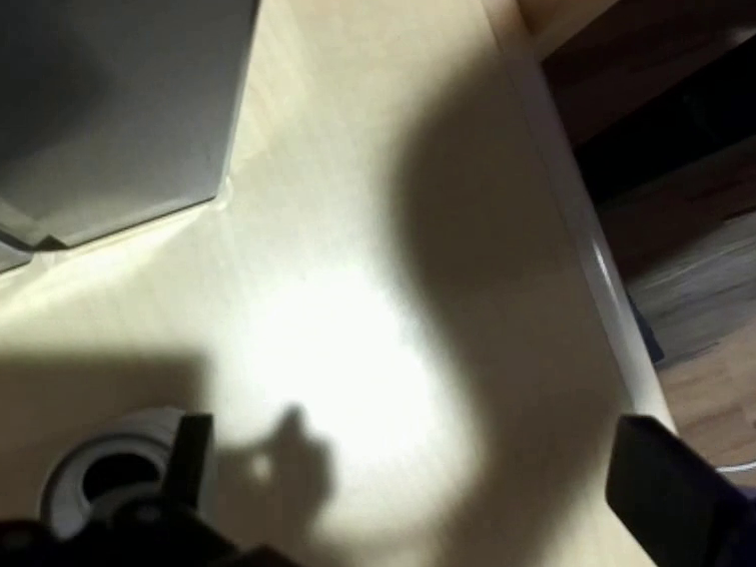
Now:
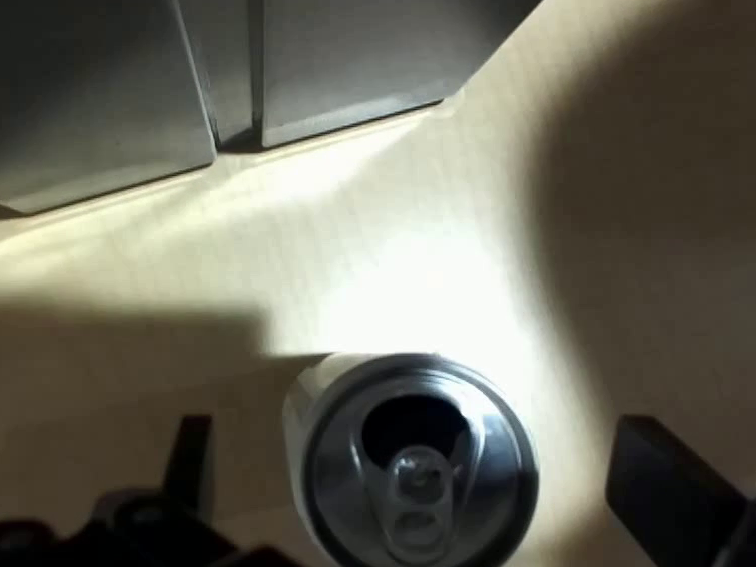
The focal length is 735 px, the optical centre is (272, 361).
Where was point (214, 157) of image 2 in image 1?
[31, 256]
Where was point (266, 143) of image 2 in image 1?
[69, 243]
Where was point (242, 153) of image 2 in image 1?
[55, 250]
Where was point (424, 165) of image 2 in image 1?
[206, 248]
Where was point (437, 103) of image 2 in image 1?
[211, 199]
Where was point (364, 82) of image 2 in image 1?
[121, 203]
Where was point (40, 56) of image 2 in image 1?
out of view
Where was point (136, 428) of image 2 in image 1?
out of view
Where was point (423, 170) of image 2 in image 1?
[205, 252]
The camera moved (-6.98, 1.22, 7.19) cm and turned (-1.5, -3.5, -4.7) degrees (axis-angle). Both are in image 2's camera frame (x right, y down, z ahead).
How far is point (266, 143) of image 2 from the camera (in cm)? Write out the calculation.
Same point in image 1: (69, 243)
Lens distortion: small
Corrected for the turn = (69, 243) rotated by (1.5, 3.5, 4.7) degrees = (127, 211)
Shift in x = 127 − 266 = -139 px
Pixels from centre = 127 − 272 = -145 px
Depth = (focal length × move right − pixels from centre × move ahead) / shift = (735 × (-6.98) − (-145) × 7.19) / (-139) = (-5130.3 − (-1042.55)) / (-139) = -4087.75 / (-139) = 29.4 cm
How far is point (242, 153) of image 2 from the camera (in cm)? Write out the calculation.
Same point in image 1: (55, 250)
Lens distortion: small
Corrected for the turn = (55, 250) rotated by (1.5, 3.5, 4.7) degrees = (113, 217)
Shift in x = 113 − 242 = -129 px
Pixels from centre = 113 − 272 = -159 px
Depth = (focal length × move right − pixels from centre × move ahead) / shift = (735 × (-6.98) − (-159) × 7.19) / (-129) = (-5130.3 − (-1143.21)) / (-129) = -3987.09 / (-129) = 30.9 cm
